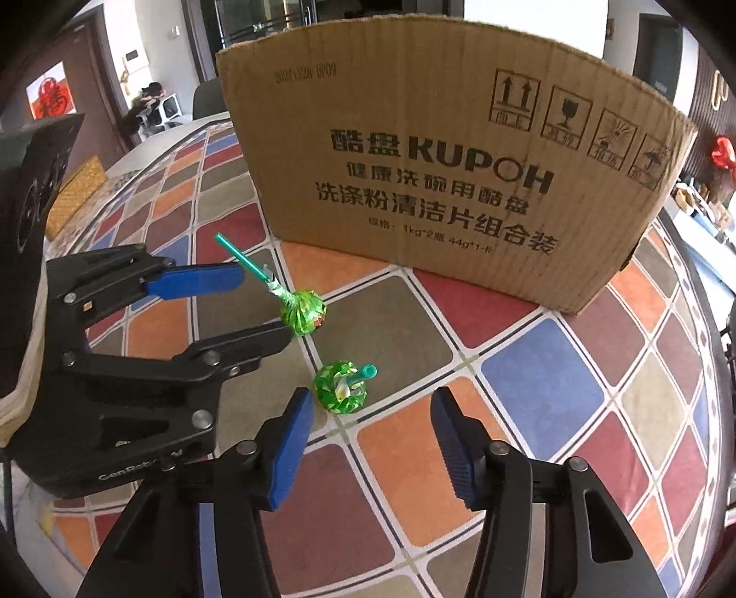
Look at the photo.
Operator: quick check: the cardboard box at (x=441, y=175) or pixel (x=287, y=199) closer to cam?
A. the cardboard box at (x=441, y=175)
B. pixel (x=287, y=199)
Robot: A.
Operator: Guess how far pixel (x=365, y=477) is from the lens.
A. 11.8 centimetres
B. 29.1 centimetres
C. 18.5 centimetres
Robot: A.
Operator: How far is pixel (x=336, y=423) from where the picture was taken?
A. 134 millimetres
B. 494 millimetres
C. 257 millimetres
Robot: A.
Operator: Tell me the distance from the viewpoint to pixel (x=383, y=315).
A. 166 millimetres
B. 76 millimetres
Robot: A.
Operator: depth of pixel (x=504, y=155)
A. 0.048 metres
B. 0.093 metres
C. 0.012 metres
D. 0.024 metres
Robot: B.
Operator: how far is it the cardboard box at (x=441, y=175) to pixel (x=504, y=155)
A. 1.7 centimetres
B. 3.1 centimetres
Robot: B.
